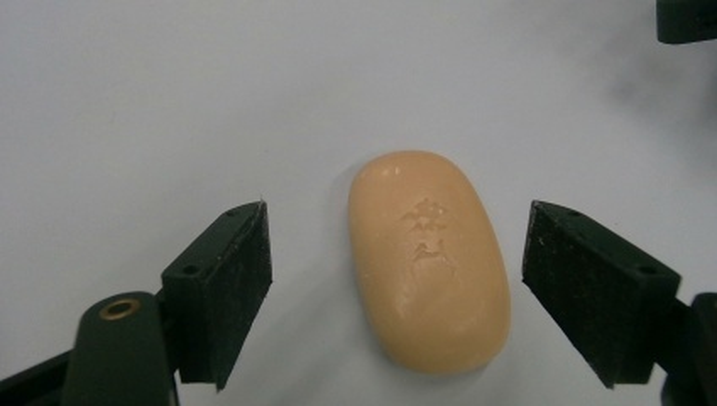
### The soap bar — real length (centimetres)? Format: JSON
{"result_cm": 8.7}

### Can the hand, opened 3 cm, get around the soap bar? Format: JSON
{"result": false}

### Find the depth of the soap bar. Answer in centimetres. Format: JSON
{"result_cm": 13.1}

